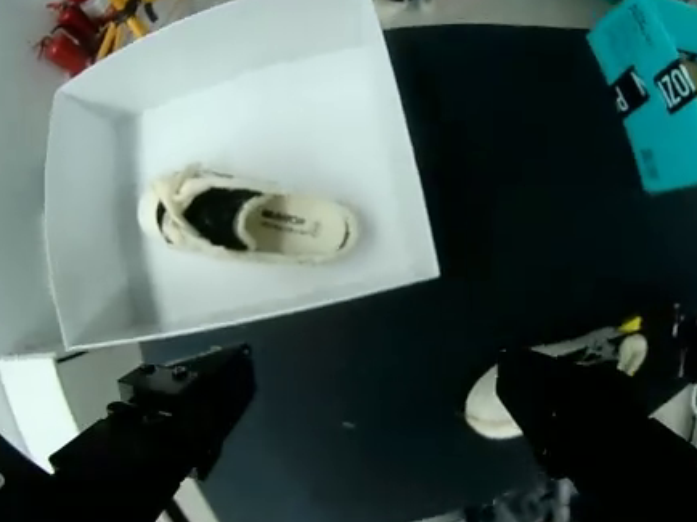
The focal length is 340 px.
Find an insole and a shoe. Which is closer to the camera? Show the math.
Insole: pixel (291, 224), depth ≈ 34.9 cm
Shoe: pixel (212, 214), depth ≈ 31.4 cm
Depths: 31.4 < 34.9
Closer to the camera: shoe
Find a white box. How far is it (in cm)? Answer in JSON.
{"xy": [270, 85], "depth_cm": 38.2}
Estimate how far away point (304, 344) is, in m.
0.370
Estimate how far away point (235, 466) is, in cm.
35.2
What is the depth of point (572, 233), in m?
0.402
